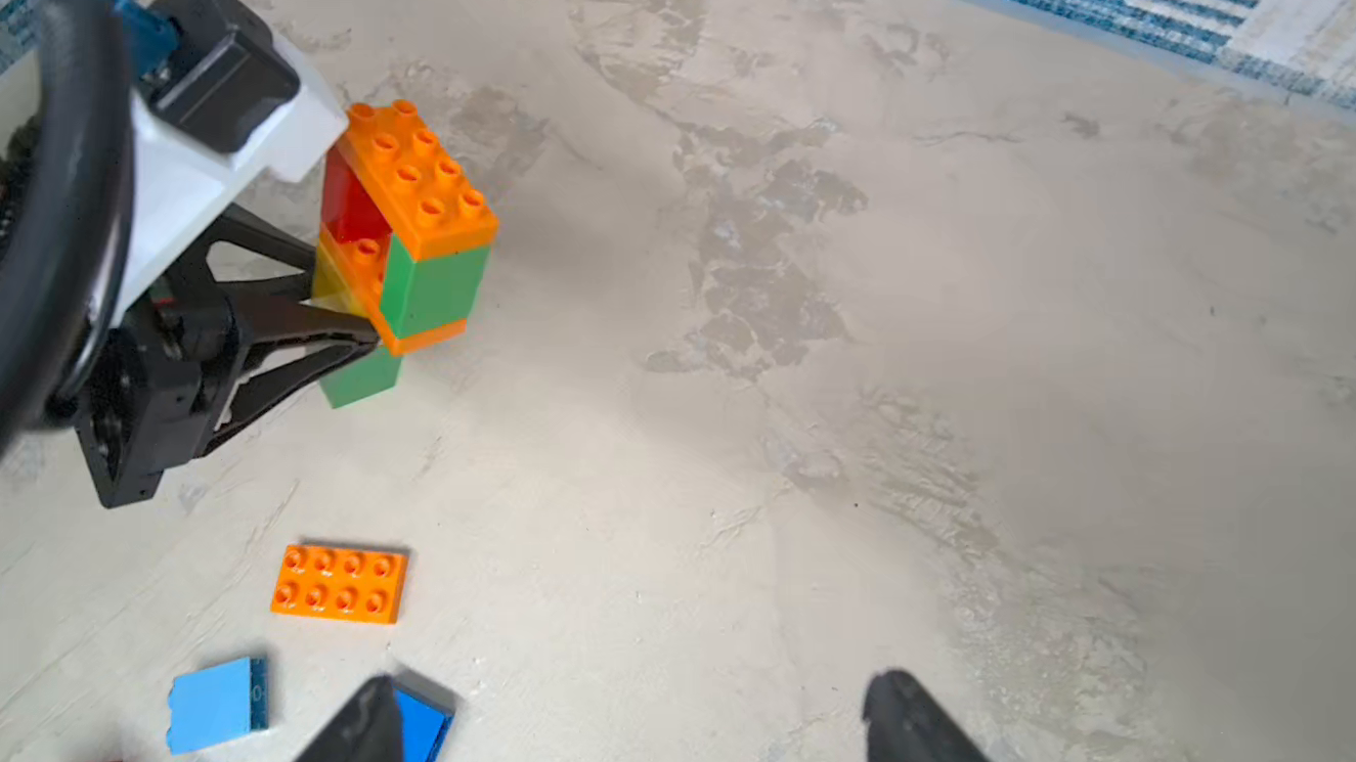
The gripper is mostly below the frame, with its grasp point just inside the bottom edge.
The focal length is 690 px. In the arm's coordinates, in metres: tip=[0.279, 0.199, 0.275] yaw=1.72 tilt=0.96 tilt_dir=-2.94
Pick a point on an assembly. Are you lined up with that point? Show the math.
Assembly: at (410, 232)
Spot straight below the gripper: (675, 730)
Offset right in the picture ≈ -0.085 m
Offset up in the picture ≈ 0.140 m
Picture right, in the arm's axes = (cos(yaw), sin(yaw)) = (cos(1.72), sin(1.72)) = (-0.149, 0.989)
Picture up, in the arm's axes = (-sin(yaw), cos(yaw)) = (-0.989, -0.149)
Move = offset right * picture right + offset up * picture up = -0.085 * (-0.149, 0.989) + 0.140 * (-0.989, -0.149) = (-0.126, -0.105) m
Goal = tip + move = (0.279, 0.199) + (-0.126, -0.105) = (0.153, 0.094) m
Distance to move = sqrt((-0.126)^2 + (-0.105)^2) = 0.164 m
Lined up (within 0.02 m)? 0.164 >= 0.02, so no
